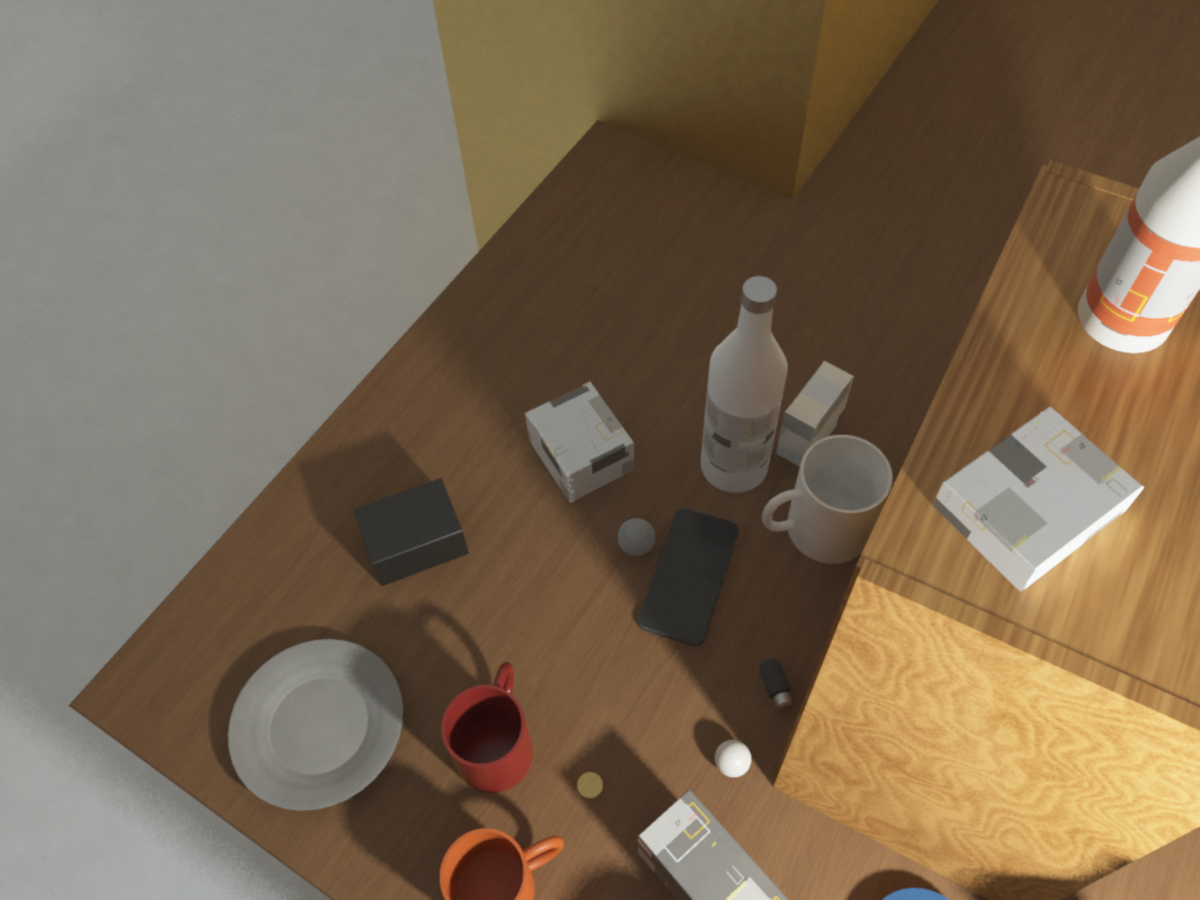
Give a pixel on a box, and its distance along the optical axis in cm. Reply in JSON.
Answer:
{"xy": [1035, 497], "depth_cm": 62.7}

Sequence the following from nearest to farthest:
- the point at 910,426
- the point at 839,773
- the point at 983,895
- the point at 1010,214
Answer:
1. the point at 839,773
2. the point at 983,895
3. the point at 910,426
4. the point at 1010,214

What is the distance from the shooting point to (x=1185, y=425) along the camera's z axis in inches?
26.96

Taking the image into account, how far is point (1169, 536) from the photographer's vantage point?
2.114ft

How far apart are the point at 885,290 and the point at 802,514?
38.6cm

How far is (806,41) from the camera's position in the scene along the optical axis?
48.62 inches

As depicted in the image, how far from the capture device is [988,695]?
671 mm

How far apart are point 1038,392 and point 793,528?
474mm

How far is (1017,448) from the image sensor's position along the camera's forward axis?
645 millimetres

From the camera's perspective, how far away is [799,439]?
117.9 centimetres

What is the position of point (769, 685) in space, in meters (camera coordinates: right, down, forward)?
(0.167, 0.232, 1.067)

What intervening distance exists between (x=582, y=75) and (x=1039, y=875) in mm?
1113

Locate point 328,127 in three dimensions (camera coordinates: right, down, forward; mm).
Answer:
(-636, -756, 2542)

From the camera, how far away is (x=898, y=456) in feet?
4.01

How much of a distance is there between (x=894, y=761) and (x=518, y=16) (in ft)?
3.58

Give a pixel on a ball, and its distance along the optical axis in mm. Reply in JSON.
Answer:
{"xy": [732, 758], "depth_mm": 1016}

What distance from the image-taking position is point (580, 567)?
1.16 meters

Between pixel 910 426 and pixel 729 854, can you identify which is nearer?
pixel 729 854

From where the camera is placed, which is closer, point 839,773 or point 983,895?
point 839,773
